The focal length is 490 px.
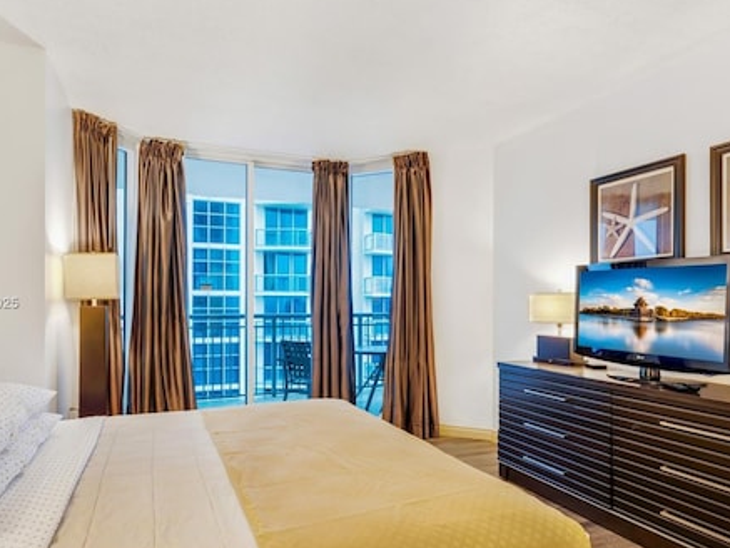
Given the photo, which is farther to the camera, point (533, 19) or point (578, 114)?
point (578, 114)

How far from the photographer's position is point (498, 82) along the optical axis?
124 inches

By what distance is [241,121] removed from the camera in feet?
12.0

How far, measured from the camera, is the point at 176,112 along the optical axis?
3491 millimetres

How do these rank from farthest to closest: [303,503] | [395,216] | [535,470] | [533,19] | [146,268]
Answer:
[395,216]
[146,268]
[535,470]
[533,19]
[303,503]

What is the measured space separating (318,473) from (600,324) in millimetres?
2084

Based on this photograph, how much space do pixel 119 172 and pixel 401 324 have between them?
2737mm

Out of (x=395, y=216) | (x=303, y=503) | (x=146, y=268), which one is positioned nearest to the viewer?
(x=303, y=503)

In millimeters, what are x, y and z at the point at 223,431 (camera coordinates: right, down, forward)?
(-612, 679, 2010)

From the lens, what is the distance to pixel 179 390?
384cm

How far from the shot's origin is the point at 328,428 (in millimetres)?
2026

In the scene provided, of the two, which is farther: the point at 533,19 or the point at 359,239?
the point at 359,239

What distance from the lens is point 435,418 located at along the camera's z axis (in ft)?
14.3

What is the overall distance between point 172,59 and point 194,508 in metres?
2.44

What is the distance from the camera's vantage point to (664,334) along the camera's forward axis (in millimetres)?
2530

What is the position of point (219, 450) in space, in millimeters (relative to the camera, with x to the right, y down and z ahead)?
(-551, 667, 1764)

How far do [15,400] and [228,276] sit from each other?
9.56 ft

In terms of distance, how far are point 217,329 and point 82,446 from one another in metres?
2.86

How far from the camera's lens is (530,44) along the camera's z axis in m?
2.69

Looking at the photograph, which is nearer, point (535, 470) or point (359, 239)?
point (535, 470)

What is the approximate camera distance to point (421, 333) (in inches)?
174

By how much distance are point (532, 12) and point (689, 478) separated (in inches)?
88.6

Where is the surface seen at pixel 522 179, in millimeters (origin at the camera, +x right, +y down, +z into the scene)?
(1252, -748, 4040)
